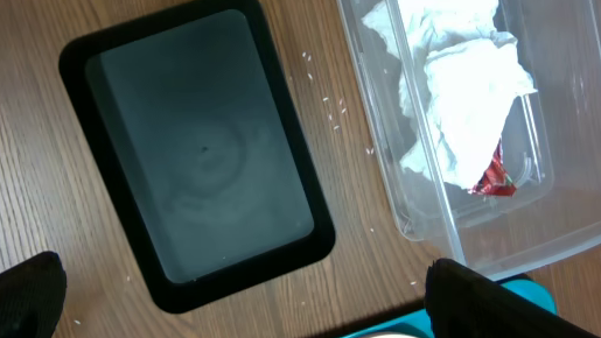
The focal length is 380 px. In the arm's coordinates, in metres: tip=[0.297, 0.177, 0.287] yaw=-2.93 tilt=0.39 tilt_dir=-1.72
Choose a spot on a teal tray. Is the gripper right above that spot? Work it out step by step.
Teal tray: pixel (411, 324)
Going straight down, the gripper lands at: (205, 146)
Offset right in the picture: about 0.233 m
Offset up in the picture: about -0.207 m
Picture right, in the arm's axes = (cos(yaw), sin(yaw)) = (cos(-2.93), sin(-2.93)) = (-0.978, -0.210)
Picture up, in the arm's axes = (-sin(yaw), cos(yaw)) = (0.210, -0.978)
Move = offset right * picture right + offset up * picture up = 0.233 * (-0.978, -0.210) + (-0.207) * (0.210, -0.978) = (-0.271, 0.154) m
New position = tip + move = (0.297, 0.177) + (-0.271, 0.154) = (0.026, 0.331) m
Distance to move = sqrt((-0.271)^2 + 0.154^2) = 0.312 m
Lined up (within 0.02 m)? 0.312 >= 0.02, so no
